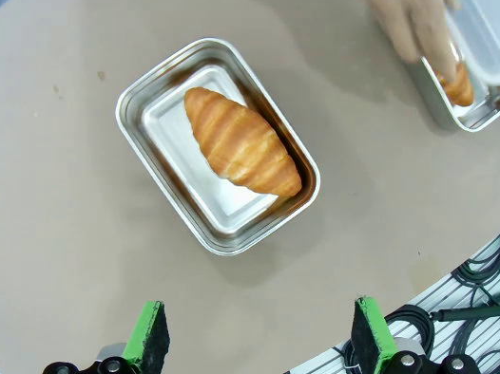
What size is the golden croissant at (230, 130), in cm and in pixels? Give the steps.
Physical size ≈ 12.2 cm
Opposite edges: (204, 89), (270, 193)
Apparent size = √((270 - 204)² + (193 - 89)²) = 123 px
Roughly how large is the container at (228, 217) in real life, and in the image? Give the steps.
Physical size ≈ 19.2 cm
Opposite edges: (160, 63), (275, 228)
Apparent size = √((275 - 160)² + (228 - 63)²) = 201 px
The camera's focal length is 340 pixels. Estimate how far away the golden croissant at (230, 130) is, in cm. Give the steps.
Depth = focal length × physical size / apparent size = 340 × 12.2 / 123 = 33.7 cm
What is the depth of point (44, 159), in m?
0.345
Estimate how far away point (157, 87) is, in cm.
32.5
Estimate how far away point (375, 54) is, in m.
0.349
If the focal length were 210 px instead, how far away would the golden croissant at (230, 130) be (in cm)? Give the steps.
Depth = focal length × physical size / apparent size = 210 × 12.2 / 123 = 20.8 cm
